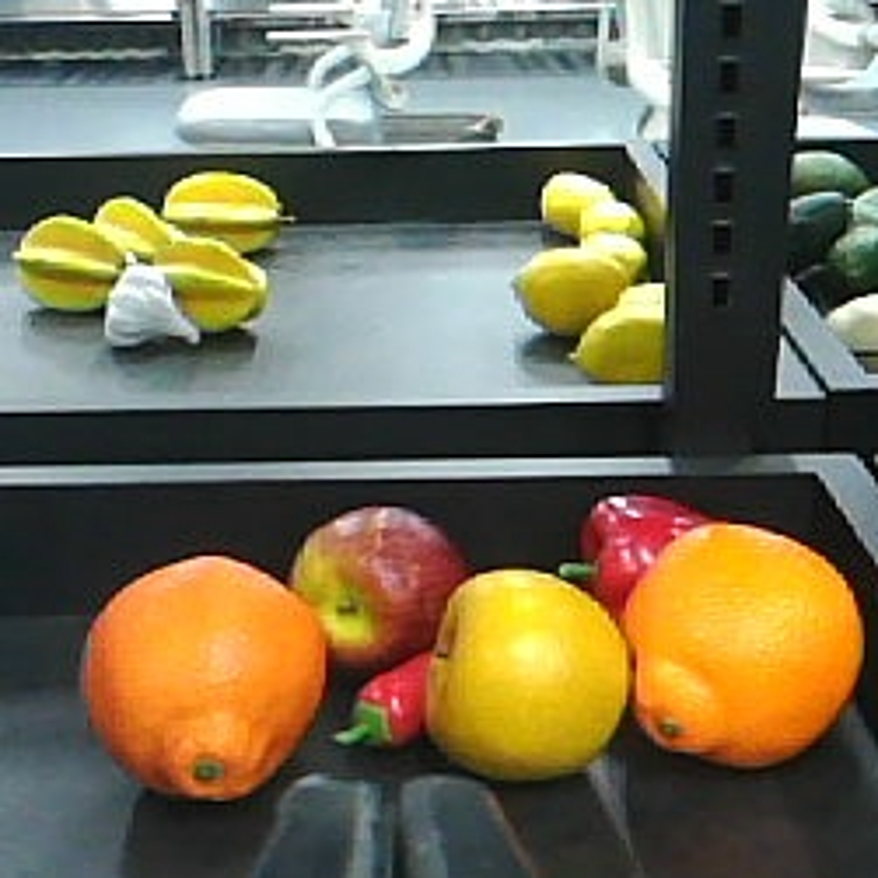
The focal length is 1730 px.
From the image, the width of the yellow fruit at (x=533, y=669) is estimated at 7.8 cm.
